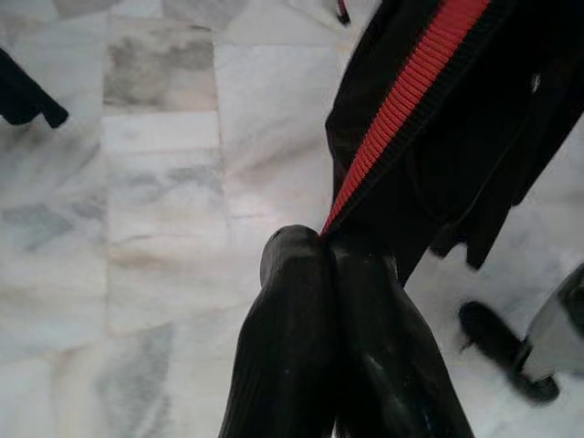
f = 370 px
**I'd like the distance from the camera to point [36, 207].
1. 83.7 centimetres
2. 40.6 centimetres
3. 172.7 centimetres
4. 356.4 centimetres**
1

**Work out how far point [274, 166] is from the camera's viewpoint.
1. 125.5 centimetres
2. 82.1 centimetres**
2

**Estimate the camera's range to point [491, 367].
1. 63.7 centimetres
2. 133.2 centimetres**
1

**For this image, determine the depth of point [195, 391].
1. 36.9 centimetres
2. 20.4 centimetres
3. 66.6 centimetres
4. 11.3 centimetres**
3

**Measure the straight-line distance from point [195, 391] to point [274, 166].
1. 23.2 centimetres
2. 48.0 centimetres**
2

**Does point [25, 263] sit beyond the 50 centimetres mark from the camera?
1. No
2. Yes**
2

